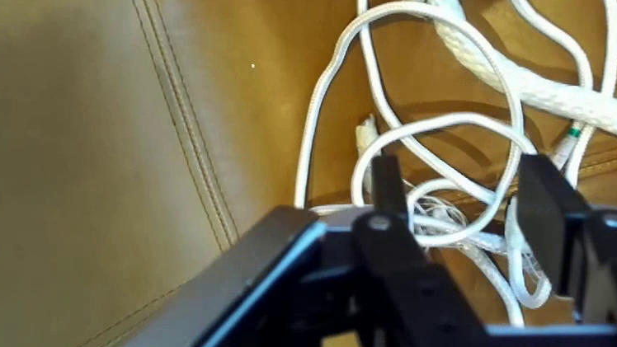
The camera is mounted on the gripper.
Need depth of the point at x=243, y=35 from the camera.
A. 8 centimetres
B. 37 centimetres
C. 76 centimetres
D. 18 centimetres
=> B
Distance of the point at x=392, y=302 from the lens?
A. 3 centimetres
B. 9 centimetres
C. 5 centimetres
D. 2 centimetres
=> B
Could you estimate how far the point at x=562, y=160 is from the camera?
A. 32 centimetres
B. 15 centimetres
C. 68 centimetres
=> A
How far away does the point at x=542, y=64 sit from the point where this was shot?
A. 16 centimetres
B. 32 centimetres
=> B
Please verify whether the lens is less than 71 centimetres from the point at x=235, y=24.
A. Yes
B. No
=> A
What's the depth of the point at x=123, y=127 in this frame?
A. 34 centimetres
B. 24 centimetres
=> A
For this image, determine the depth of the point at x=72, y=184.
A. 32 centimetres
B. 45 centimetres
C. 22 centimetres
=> A
